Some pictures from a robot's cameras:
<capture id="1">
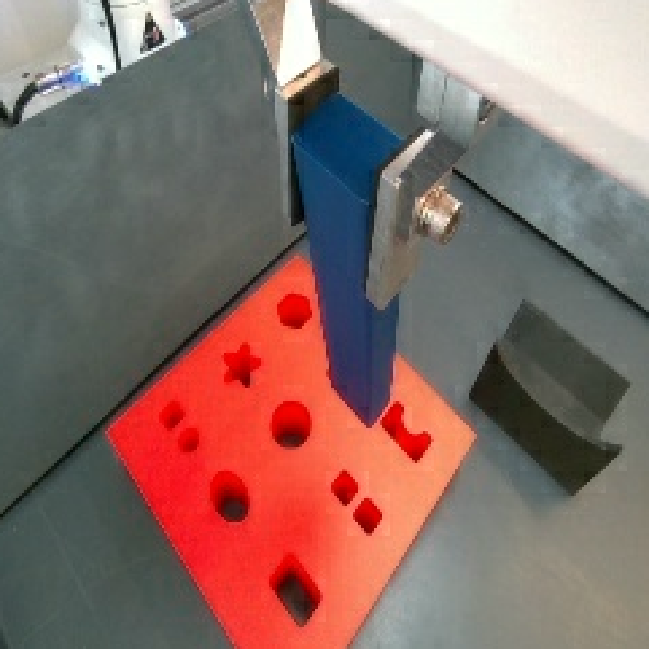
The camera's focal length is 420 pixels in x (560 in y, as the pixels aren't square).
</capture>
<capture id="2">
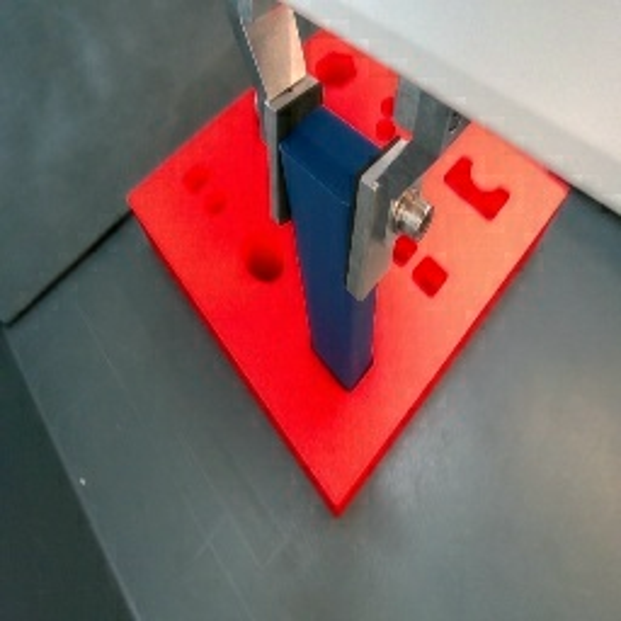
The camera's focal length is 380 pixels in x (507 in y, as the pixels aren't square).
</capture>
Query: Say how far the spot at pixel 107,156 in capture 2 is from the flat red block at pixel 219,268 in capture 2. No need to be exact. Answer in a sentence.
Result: The flat red block at pixel 219,268 in capture 2 lies at a distance from the spot at pixel 107,156 in capture 2 of about 6 in.
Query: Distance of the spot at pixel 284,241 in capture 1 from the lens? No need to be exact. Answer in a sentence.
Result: The distance between the lens and the spot at pixel 284,241 in capture 1 is 21 in.
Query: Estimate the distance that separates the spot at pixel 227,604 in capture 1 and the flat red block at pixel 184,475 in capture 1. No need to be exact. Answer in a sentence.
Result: A string stretched from the spot at pixel 227,604 in capture 1 to the flat red block at pixel 184,475 in capture 1 would measure 3 in.
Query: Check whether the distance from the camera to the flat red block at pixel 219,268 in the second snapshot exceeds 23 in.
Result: No.
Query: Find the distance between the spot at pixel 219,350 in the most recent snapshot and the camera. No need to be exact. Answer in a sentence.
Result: The range from the camera to the spot at pixel 219,350 in the most recent snapshot is 11 in.
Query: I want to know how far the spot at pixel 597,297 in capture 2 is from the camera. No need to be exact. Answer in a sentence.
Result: Measured from the camera, the spot at pixel 597,297 in capture 2 is 11 in away.
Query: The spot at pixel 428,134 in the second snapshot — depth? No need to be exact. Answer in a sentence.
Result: The depth of the spot at pixel 428,134 in the second snapshot is 4 in.
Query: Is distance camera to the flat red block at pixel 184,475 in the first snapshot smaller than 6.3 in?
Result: No.
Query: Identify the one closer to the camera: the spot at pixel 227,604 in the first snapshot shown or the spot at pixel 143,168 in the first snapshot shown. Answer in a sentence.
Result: Checking the spot at pixel 227,604 in the first snapshot shown against the spot at pixel 143,168 in the first snapshot shown, the one with less depth is the spot at pixel 227,604 in the first snapshot shown.
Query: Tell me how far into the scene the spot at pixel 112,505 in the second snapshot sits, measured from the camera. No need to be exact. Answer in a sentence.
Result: From where the picture was taken, the spot at pixel 112,505 in the second snapshot is about 10 in away.
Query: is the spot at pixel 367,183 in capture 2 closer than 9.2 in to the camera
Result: Yes.
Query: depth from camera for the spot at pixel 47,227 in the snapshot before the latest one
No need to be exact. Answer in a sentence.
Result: Seen from the camera, the spot at pixel 47,227 in the snapshot before the latest one lies at a depth of 15 in.
